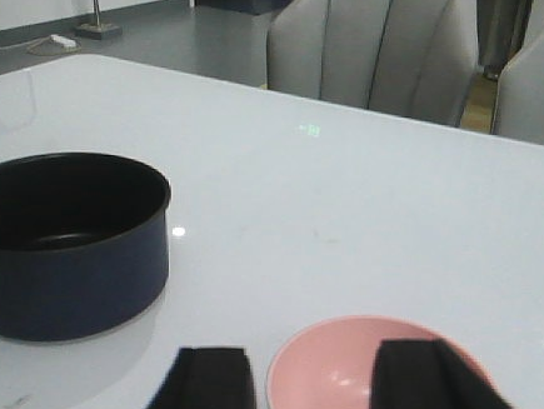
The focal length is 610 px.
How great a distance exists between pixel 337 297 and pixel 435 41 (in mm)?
942

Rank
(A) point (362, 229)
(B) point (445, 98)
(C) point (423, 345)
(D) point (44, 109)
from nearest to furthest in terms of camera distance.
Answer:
(C) point (423, 345), (A) point (362, 229), (D) point (44, 109), (B) point (445, 98)

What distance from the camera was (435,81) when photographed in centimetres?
130.9

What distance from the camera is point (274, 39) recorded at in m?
1.413

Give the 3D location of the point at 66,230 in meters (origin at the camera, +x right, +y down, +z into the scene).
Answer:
(-0.191, 0.025, 0.585)

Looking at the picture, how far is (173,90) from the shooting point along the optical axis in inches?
39.73

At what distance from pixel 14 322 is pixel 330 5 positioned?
3.800 ft

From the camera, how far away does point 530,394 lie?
432 mm

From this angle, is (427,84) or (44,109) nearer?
(44,109)

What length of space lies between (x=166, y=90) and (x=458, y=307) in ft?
2.124

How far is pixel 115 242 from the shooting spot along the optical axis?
1.431ft

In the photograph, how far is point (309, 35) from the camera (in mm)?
1425

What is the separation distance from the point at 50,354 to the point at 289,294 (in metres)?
0.193

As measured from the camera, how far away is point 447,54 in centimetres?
128.0

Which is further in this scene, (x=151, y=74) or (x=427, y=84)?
(x=427, y=84)

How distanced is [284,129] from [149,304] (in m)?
0.435

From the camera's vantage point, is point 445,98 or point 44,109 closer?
point 44,109

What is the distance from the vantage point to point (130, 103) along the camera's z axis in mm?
952

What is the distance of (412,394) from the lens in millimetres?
99

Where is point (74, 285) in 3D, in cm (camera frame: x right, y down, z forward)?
(-13.9, 5.7, 43.9)

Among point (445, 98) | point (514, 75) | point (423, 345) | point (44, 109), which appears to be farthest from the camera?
point (445, 98)

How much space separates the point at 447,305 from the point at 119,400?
0.277 meters

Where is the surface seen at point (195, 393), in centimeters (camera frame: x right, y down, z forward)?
(-1.3, 3.1, 10.3)
